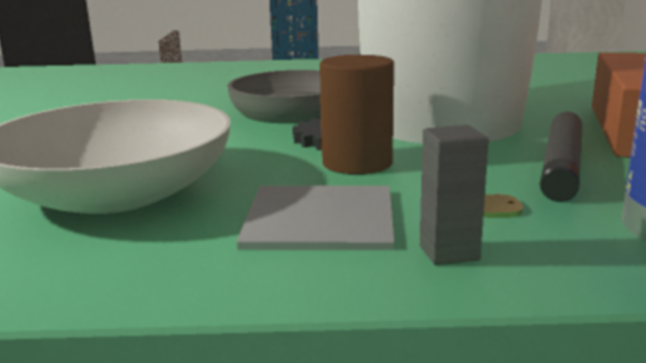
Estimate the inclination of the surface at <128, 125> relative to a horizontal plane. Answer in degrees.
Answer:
55
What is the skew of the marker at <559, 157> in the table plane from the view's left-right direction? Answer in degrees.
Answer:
70
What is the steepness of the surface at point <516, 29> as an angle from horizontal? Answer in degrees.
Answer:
87
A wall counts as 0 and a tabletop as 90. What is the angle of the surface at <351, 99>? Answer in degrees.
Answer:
0
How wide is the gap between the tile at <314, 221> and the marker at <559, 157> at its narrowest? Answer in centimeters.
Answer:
8
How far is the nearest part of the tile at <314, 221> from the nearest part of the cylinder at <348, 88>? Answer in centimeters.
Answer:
3
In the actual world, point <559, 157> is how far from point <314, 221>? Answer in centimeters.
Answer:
13
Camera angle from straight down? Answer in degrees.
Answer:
70
